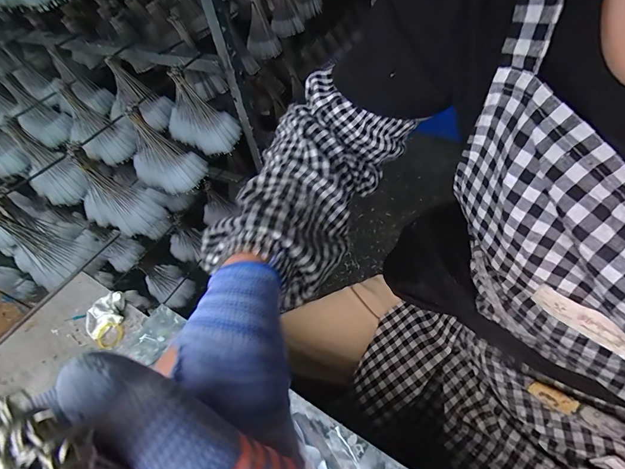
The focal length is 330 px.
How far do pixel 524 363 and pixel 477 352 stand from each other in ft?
0.151

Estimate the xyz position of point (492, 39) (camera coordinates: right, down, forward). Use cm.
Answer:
(11.3, -12.3, 20.9)

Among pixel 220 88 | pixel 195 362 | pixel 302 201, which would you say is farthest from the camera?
pixel 220 88

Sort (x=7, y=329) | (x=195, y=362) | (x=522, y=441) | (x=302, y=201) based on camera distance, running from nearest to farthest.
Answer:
(x=195, y=362)
(x=302, y=201)
(x=522, y=441)
(x=7, y=329)

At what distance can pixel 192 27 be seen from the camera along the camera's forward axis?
3.534 feet

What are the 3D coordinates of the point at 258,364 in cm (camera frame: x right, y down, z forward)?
(-2.8, 6.8, 17.5)

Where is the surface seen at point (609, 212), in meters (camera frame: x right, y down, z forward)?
(0.163, -0.012, 0.182)

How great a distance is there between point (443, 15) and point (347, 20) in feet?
5.244

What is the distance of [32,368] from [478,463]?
1.733ft

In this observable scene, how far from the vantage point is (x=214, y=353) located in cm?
17.4

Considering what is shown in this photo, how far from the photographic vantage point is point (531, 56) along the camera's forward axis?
0.196m

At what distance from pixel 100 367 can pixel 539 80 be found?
253 millimetres

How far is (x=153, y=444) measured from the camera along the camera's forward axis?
0.086 meters

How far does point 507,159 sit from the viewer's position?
22.2cm

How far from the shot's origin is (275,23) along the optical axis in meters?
1.046

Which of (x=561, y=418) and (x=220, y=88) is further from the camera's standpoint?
(x=220, y=88)

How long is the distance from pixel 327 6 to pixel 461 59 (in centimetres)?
156.1

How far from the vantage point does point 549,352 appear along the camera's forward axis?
12.80 inches

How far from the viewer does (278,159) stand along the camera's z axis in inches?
11.75

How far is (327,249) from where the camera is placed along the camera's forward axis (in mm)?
273

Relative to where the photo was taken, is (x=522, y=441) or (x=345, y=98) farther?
(x=522, y=441)

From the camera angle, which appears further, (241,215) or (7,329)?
(7,329)

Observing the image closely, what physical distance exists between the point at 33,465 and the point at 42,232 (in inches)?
27.01
